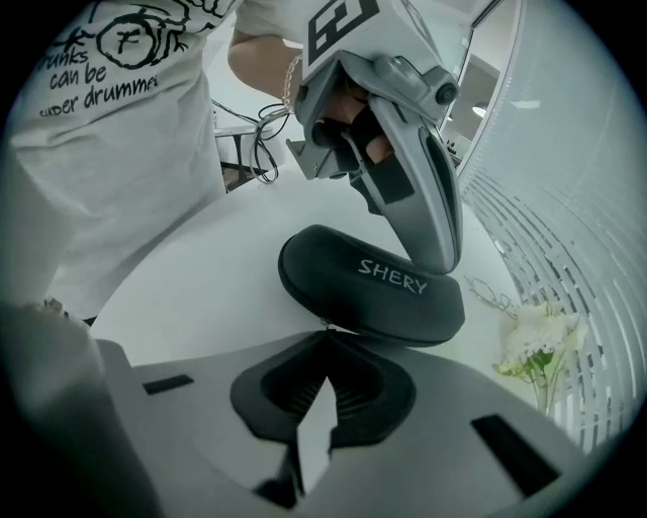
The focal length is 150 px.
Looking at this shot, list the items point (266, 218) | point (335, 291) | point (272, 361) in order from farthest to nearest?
1. point (266, 218)
2. point (335, 291)
3. point (272, 361)

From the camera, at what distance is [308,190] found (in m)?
0.24

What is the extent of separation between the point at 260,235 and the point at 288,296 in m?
0.08

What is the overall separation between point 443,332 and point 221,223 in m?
0.25

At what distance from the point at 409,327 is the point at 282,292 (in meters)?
0.10

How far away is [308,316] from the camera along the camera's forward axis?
116 mm

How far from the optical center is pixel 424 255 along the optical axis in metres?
0.07

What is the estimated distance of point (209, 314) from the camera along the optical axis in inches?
3.95

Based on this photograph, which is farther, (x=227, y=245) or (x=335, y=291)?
(x=227, y=245)

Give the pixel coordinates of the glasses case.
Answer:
(363, 288)

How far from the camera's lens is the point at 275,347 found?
76 mm

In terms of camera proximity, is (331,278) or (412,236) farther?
(331,278)

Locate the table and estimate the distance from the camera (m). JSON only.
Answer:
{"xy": [203, 294], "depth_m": 0.108}

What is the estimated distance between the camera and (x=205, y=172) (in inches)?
7.98

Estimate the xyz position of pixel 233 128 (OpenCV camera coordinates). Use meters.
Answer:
(-1.036, -1.438, 1.253)

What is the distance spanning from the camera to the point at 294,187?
0.780 feet

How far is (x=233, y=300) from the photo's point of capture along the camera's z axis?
11.2 cm

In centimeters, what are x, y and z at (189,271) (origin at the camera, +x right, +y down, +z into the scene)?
(-13.1, 1.4, 11.8)

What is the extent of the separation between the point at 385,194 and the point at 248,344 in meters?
0.13
